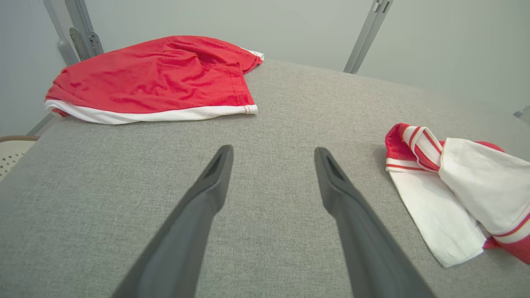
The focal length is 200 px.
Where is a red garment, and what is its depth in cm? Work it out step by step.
Pixel: (153, 78)
Opposite edges: (52, 85), (243, 75)
Size in pixels = sqrt((243 - 52)^2 + (85 - 75)^2) = 191 px
Actual size ≈ 28.1 cm
Distance from the camera = focal length * actual size / size in pixels = 200 * 28.1 / 191 = 29.4 cm
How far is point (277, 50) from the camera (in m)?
0.741
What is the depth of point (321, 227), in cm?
20.9
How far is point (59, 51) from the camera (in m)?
0.599
